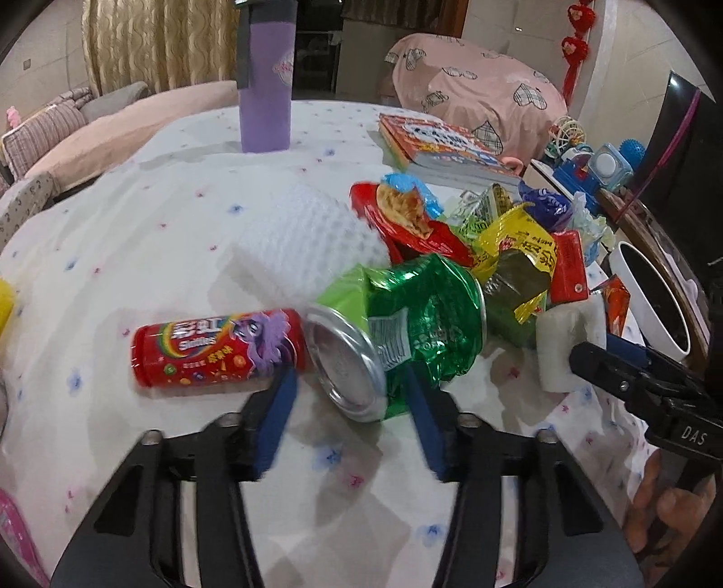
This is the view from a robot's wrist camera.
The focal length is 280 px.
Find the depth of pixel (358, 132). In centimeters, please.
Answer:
Somewhere near 36.2 cm.
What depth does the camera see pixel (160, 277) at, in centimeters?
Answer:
Around 16.5 cm.
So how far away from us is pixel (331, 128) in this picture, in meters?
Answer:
Depth: 0.365 m.
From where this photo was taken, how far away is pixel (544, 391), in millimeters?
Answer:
I'd say 143 mm.
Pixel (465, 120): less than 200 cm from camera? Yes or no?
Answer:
Yes.
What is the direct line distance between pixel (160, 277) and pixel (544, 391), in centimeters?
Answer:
approx 27.4 cm
